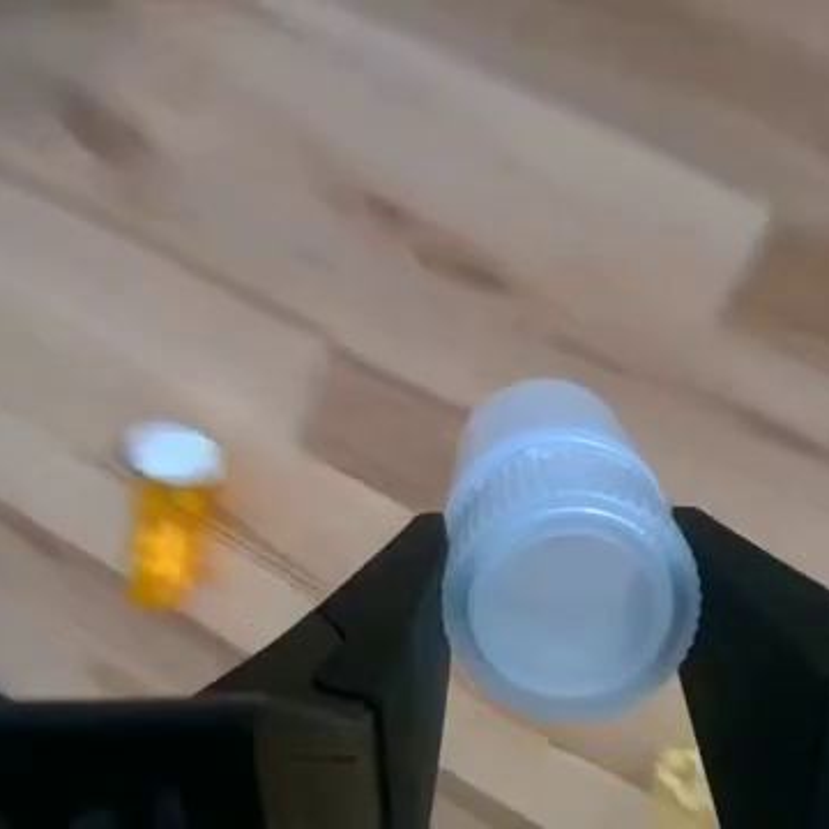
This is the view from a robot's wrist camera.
Query: Select farther or closer: relative to the camera, which way must the small white bottle at (567,579) move to reach the orange bottle at (169,512)?
A) closer B) farther
Result: B
Query: If the orange bottle at (169,512) stays put, which way does the small white bottle at (567,579) go to reach it, right or left?
A) right B) left
Result: B
Query: Suppose the fingers open to 0.041 metres. Is the orange bottle at (169,512) too wide to slip between them?
A) Yes B) No
Result: B
